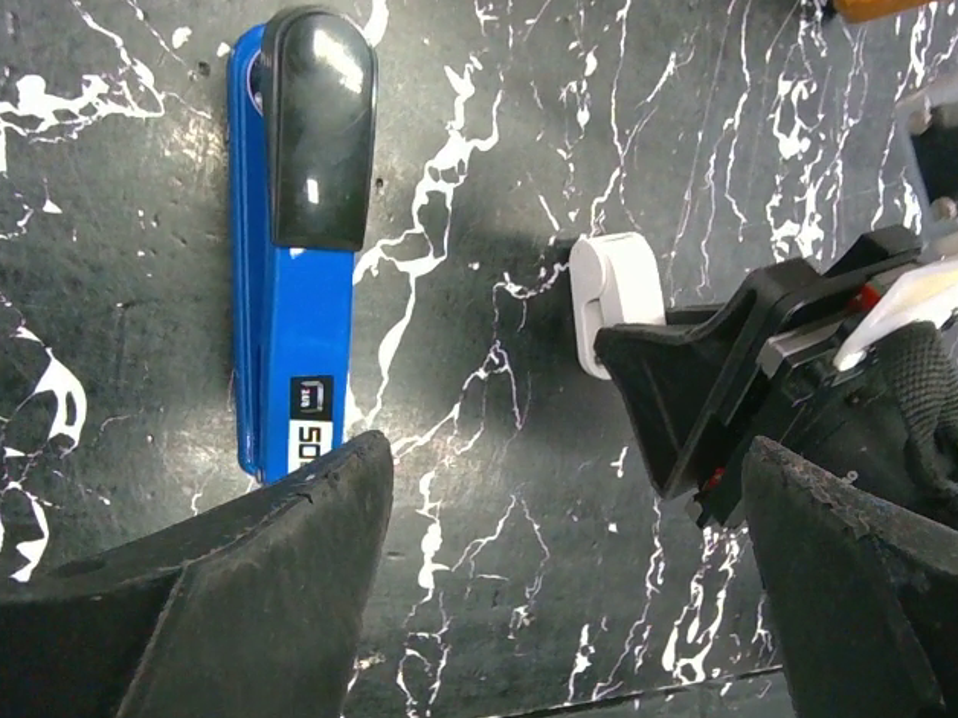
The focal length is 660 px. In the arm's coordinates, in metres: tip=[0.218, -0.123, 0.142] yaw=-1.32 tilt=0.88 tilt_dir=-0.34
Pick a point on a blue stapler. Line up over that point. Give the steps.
Blue stapler: at (302, 64)
Where the gripper would land: (381, 366)
Gap right in the picture ≈ -0.035 m
Gap up in the picture ≈ 0.093 m
Picture right, in the arm's axes = (cos(yaw), sin(yaw)) = (cos(-1.32), sin(-1.32)) = (0.248, -0.969)
Picture up, in the arm's axes = (-sin(yaw), cos(yaw)) = (0.969, 0.248)
Move = gap right × picture right + gap up × picture up = -0.035 × (0.248, -0.969) + 0.093 × (0.969, 0.248) = (0.081, 0.057) m
Target = tip + move = (0.218, -0.123) + (0.081, 0.057) = (0.299, -0.066) m
Length of the move = √(0.081² + 0.057²) = 0.099 m
Lined up to begin with (within 0.02 m)? 0.099 ≥ 0.02, so no
